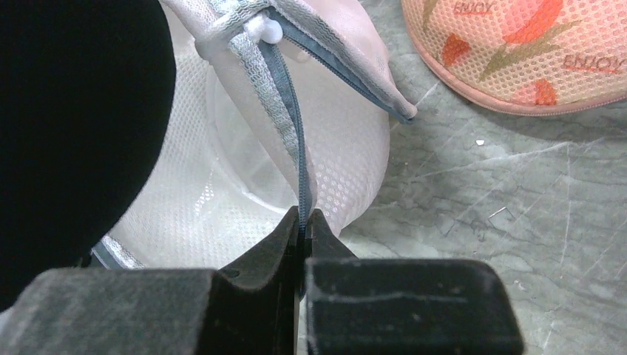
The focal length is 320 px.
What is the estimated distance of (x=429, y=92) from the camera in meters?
0.224

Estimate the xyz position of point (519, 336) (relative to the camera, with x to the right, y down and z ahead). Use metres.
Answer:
(0.019, 0.015, 0.030)

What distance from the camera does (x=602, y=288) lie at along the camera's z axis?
0.168 metres

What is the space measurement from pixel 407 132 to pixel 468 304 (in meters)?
0.207

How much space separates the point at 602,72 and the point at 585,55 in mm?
11

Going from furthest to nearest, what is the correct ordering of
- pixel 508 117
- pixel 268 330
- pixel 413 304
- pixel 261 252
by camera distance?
pixel 508 117 > pixel 261 252 > pixel 268 330 > pixel 413 304

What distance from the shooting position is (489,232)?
7.71 inches

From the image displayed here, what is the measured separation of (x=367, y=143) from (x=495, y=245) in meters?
0.104

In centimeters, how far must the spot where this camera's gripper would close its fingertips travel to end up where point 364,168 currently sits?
4.1

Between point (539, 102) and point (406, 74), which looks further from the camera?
point (406, 74)

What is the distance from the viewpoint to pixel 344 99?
0.159 meters

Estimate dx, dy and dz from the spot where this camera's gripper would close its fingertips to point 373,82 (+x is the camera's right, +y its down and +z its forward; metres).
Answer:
(0.029, -0.060, -0.009)

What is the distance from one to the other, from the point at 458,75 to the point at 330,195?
120mm

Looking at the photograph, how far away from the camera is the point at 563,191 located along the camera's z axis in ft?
0.594

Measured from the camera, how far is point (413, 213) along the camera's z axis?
0.717 ft

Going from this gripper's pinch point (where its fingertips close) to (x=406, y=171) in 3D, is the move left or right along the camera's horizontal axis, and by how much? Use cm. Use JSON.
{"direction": "right", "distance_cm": 6.7}

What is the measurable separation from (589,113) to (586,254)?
7.9cm

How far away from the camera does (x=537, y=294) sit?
0.181 metres

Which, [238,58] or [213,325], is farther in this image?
[238,58]

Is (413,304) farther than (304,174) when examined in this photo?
No

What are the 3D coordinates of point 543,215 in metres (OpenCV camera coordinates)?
(0.130, 0.023, 0.184)

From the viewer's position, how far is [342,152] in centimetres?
15.6

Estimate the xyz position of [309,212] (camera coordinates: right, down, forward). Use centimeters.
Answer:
(-0.4, 1.5, 12.8)

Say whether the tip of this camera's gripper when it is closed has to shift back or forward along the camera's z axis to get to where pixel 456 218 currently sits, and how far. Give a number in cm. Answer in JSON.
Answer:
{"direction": "forward", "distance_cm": 5.7}

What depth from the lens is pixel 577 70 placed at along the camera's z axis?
15.2 centimetres

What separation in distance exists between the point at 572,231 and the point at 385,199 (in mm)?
108

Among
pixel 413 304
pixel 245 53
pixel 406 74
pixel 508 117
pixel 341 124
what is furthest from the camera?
pixel 406 74
